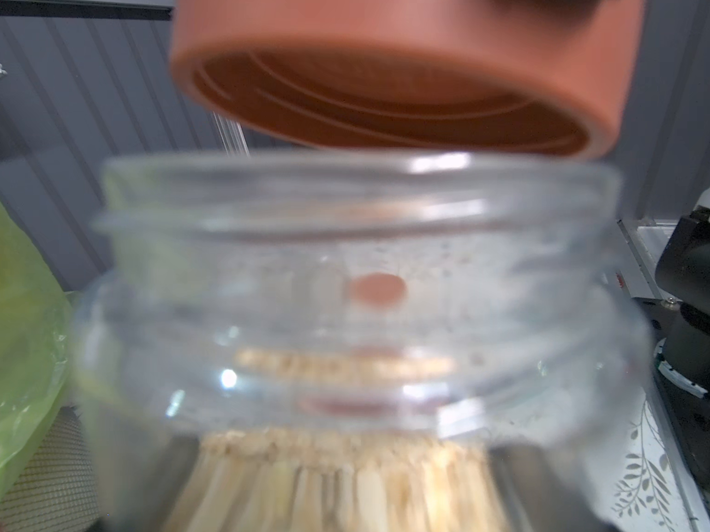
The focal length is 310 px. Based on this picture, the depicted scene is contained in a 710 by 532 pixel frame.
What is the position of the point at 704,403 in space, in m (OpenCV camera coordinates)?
(0.300, 0.110, 0.272)

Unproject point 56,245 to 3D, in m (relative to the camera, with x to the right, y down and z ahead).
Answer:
(-0.461, -0.031, 0.470)

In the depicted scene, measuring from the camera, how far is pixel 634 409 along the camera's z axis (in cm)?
28.8

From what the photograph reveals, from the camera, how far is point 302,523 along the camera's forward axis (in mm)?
60

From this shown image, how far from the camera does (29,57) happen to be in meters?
0.426

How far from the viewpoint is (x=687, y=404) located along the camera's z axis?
0.903 ft

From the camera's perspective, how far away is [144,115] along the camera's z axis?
0.569 m

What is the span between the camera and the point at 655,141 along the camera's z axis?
475 mm

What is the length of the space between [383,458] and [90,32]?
2.336 ft

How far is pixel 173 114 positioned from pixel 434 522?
0.741m

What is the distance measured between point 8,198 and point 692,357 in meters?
0.797

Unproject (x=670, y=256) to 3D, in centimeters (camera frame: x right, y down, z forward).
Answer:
(24.6, -0.7, 24.6)

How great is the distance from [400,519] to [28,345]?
8.46 inches

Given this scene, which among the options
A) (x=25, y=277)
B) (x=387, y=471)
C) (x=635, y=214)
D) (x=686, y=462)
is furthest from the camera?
(x=635, y=214)

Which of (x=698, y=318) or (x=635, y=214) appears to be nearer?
(x=698, y=318)

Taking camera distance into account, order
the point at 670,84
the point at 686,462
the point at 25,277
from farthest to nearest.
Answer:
1. the point at 670,84
2. the point at 686,462
3. the point at 25,277

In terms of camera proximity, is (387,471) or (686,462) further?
(686,462)

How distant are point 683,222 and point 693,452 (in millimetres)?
168

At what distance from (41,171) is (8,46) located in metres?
0.152

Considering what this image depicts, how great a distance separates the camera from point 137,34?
54.8 cm

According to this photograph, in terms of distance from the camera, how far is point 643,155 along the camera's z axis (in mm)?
485

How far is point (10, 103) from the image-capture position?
41.3cm

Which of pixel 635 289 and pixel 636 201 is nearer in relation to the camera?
pixel 635 289
